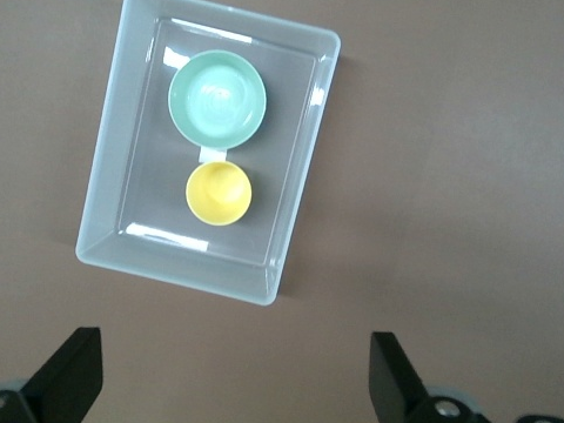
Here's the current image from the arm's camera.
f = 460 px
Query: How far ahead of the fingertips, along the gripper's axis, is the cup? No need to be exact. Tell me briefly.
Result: Around 17 inches to go.
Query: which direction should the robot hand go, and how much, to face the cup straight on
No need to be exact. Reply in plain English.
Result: 2 inches to the left and 1 inch up in the gripper's own frame.
